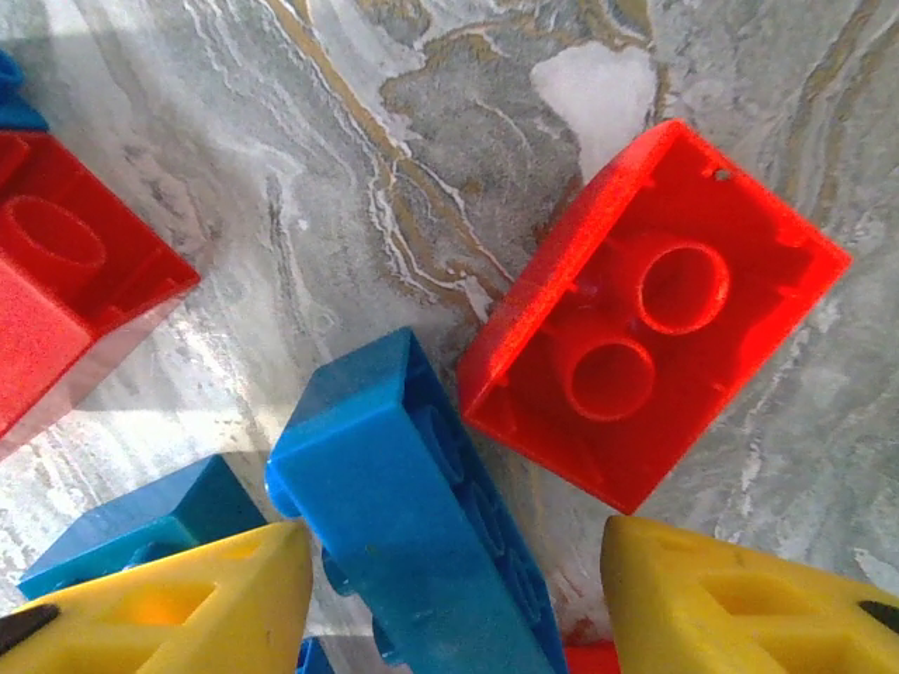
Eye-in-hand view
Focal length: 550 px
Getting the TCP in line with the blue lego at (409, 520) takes 0.007 m to the left and 0.019 m up.
